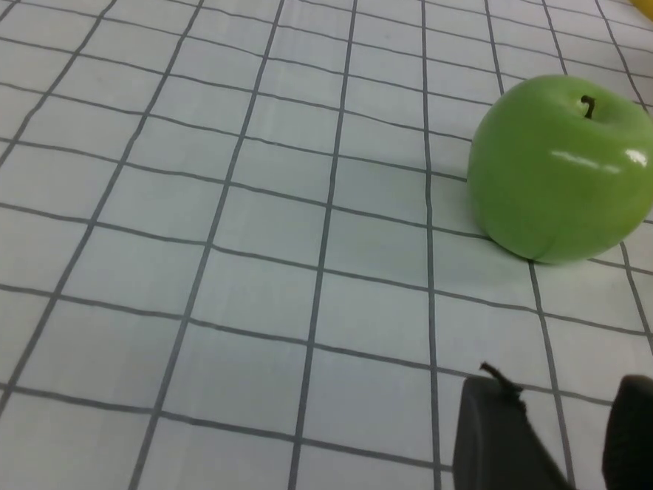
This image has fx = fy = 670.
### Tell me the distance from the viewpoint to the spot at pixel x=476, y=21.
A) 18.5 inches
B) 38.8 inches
A) 18.5 inches

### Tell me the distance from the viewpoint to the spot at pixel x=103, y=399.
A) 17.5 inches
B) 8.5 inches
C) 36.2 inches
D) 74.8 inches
B) 8.5 inches

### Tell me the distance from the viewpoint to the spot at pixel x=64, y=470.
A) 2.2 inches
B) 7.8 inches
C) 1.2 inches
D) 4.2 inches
B) 7.8 inches

